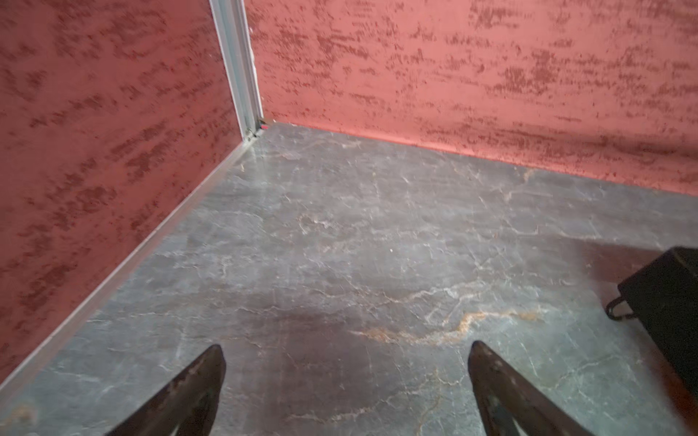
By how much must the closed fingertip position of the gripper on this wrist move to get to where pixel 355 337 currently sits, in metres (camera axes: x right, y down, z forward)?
(0.008, 0.041, 0.104)

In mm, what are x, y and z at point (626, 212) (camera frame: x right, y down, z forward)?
(375, -5, 327)

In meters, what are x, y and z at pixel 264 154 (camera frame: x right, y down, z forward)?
(-0.121, -0.086, 0.365)

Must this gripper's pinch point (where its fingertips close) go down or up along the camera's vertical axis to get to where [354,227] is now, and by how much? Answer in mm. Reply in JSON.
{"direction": "up", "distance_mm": 39}

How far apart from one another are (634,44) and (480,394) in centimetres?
44.1

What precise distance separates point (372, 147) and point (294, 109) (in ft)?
0.546

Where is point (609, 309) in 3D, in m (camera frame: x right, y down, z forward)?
(0.243, 0.081, 0.226)

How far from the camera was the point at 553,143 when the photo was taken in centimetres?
38.6

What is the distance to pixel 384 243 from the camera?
26.6 cm

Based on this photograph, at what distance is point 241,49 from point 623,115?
56.3 centimetres

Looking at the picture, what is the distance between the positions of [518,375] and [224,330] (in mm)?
197

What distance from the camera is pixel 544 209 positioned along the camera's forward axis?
32.1 centimetres

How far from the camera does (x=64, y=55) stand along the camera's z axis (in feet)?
0.667

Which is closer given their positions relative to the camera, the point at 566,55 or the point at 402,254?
the point at 402,254

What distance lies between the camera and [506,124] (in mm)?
383

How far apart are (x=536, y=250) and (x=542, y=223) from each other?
0.050 meters

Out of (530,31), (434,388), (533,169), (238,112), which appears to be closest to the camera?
(434,388)

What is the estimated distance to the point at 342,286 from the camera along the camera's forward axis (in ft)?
0.752

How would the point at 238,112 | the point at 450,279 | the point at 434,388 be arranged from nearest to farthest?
1. the point at 434,388
2. the point at 450,279
3. the point at 238,112

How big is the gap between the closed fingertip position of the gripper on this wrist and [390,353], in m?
0.115

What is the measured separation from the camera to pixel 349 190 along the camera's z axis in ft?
1.058

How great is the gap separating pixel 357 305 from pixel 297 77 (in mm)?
361

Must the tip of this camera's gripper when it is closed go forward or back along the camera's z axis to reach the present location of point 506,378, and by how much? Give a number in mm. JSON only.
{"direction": "back", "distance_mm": 21}

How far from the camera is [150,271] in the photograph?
22.7 cm

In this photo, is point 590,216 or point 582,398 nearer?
point 582,398

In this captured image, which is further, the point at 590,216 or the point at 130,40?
the point at 590,216

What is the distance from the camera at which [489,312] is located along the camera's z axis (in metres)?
0.220
